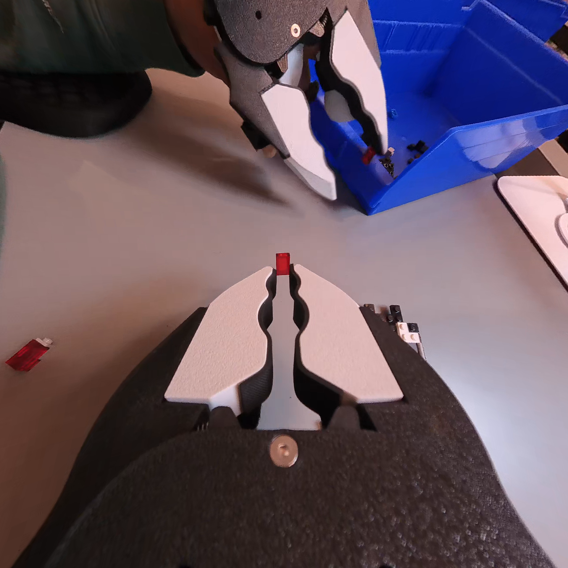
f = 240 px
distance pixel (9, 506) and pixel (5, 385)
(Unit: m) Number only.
0.061
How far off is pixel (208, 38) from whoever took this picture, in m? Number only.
0.172
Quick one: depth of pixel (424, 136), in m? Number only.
0.334
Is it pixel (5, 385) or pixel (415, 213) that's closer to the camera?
pixel (5, 385)
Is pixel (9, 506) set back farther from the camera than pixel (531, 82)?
No
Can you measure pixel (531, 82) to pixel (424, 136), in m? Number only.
0.124
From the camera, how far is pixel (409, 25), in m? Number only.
0.291
